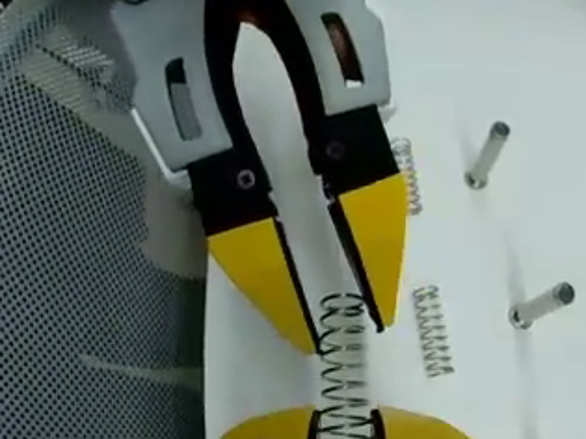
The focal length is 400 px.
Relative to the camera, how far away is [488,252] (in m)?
0.225

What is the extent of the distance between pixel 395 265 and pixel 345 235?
1.8cm

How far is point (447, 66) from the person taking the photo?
0.297m

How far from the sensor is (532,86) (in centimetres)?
27.8

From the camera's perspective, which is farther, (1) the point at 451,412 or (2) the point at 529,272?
(2) the point at 529,272

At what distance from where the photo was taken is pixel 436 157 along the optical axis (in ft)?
0.850

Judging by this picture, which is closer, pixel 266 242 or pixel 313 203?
pixel 266 242

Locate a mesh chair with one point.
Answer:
[39, 283]

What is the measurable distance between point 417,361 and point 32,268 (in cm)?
21.5

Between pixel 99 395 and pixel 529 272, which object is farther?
pixel 529 272

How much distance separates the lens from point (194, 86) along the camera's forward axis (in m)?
0.111

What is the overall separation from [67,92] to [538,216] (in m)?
0.309

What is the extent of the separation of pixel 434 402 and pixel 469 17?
34.3cm

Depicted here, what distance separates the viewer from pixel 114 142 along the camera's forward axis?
0.753 ft

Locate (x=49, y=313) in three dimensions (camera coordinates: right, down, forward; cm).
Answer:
(-13.1, 4.7, 17.7)

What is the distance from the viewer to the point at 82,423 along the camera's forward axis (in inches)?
6.91

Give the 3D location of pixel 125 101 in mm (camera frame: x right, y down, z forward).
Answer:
(-112, -79, 238)

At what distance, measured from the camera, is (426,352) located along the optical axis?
0.673ft
